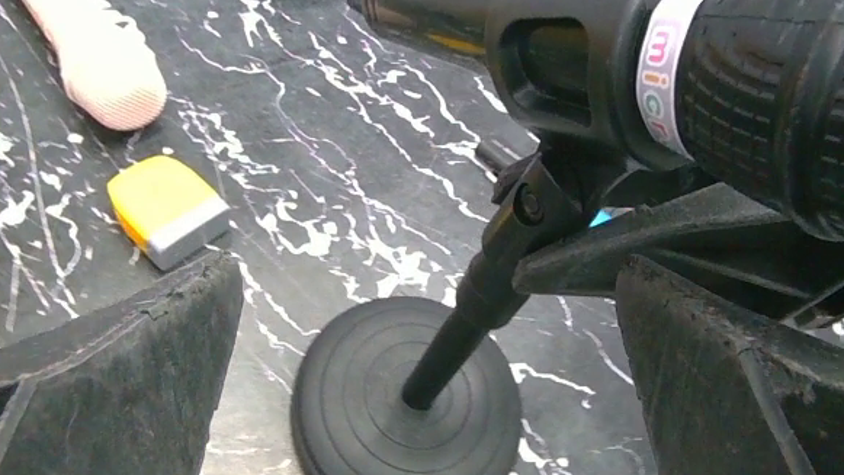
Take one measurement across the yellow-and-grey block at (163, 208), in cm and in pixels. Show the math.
True span ≈ 4.6 cm
Opposite edges: (126, 233), (206, 180)
Span in pixels = √((206 − 126)² + (233 − 180)²) = 96 px
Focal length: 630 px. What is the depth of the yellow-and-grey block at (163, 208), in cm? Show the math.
Distance = focal length × true span / span in pixels = 630 × 4.6 / 96 = 30.2 cm
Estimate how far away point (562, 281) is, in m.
0.172
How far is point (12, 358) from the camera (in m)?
0.084
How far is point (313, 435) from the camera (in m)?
0.279
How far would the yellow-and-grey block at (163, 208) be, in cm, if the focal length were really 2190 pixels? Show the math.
Distance = focal length × true span / span in pixels = 2190 × 4.6 / 96 = 104.9 cm
